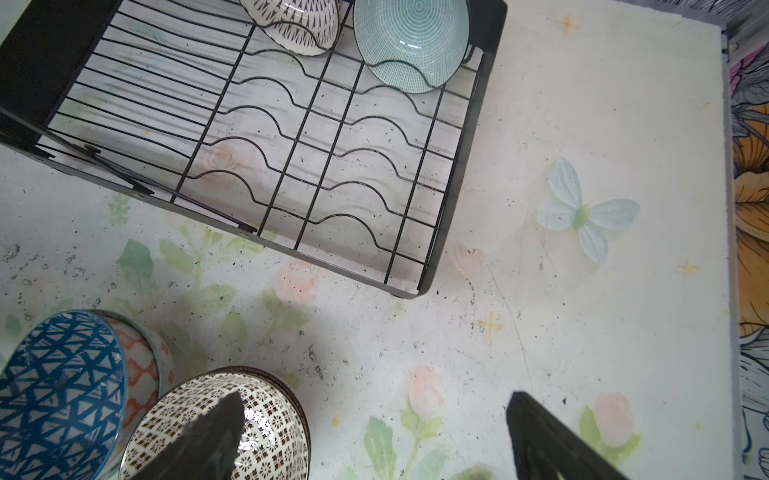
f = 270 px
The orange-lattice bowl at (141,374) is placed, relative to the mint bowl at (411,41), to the left in this shot.
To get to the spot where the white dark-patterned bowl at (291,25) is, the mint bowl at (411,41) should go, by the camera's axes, 13 centimetres to the left, 3 centimetres up and 2 centimetres forward.
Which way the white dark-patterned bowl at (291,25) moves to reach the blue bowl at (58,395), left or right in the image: left.
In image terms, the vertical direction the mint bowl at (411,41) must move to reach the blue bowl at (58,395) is down.
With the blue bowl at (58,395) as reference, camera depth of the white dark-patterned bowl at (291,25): farther.
